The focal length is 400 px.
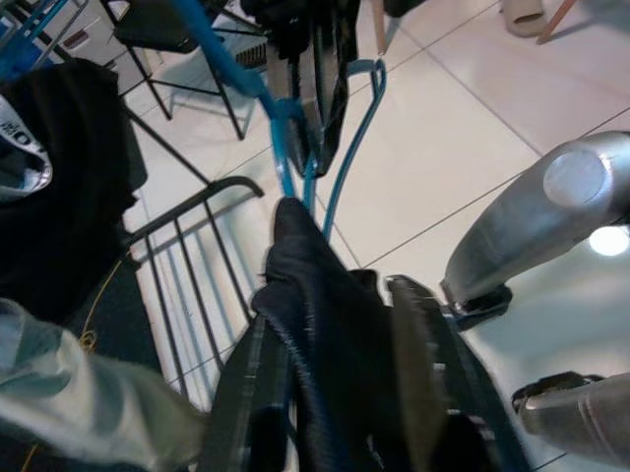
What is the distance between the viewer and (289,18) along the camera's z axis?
0.594 feet

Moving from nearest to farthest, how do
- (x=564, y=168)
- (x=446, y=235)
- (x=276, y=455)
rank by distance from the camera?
(x=276, y=455) < (x=564, y=168) < (x=446, y=235)

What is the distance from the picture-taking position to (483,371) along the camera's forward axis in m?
0.077

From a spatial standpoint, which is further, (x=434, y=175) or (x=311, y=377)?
(x=434, y=175)

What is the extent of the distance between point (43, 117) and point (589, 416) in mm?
690

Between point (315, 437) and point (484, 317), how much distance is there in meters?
0.892

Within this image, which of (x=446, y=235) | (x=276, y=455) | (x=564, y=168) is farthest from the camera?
(x=446, y=235)

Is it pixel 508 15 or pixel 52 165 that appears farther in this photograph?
pixel 508 15

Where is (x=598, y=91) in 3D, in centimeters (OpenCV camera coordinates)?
(71.1, -36.1, 101.5)

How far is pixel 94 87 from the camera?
1.728 ft

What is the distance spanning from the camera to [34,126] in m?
0.474

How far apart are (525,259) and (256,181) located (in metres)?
0.925

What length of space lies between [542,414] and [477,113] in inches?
32.91

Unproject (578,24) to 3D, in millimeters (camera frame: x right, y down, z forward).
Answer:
(728, -588, 1120)

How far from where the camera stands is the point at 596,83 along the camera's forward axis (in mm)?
1027

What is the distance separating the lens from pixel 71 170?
1.602ft

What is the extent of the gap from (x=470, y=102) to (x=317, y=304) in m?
1.200

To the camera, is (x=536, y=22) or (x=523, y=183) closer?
(x=523, y=183)

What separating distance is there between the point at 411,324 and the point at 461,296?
1.821 feet

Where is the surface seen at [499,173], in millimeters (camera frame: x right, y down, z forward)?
(461, -154, 1019)

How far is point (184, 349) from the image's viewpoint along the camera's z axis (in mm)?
1070

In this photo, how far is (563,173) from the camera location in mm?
357

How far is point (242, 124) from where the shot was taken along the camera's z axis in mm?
1349
